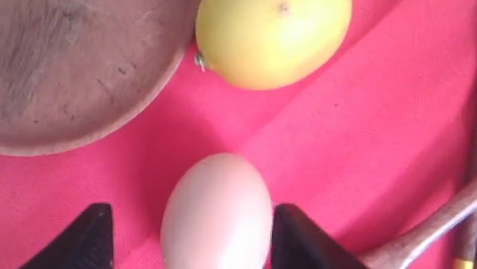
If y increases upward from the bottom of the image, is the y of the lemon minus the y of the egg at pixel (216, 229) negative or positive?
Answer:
positive
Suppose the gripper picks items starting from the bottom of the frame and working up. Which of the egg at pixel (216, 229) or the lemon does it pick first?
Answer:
the egg
